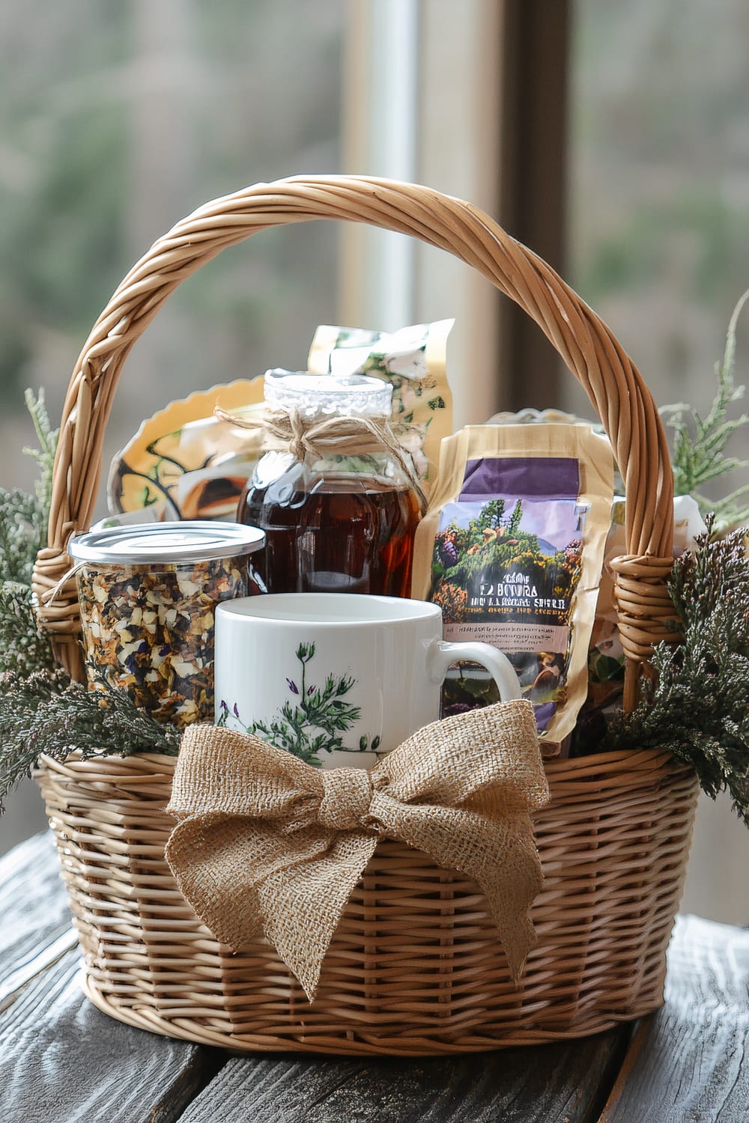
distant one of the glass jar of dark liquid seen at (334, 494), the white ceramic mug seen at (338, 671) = glass jar of dark liquid
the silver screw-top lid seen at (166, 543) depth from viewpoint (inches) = 26.4
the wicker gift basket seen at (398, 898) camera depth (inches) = 24.3
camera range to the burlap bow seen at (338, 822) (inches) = 23.8
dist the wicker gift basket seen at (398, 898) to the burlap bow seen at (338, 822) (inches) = 1.6
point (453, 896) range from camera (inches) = 24.7
